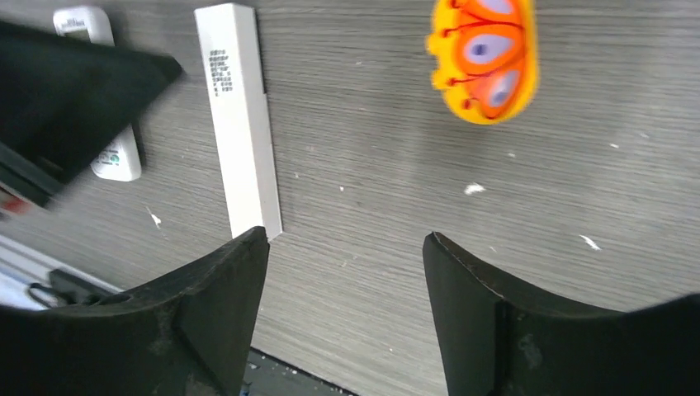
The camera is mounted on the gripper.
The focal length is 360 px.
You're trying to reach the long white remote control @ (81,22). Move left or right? left
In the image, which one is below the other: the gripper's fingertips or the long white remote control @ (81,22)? the gripper's fingertips
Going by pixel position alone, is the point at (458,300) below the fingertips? yes
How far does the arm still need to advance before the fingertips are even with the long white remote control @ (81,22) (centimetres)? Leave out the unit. 18.1
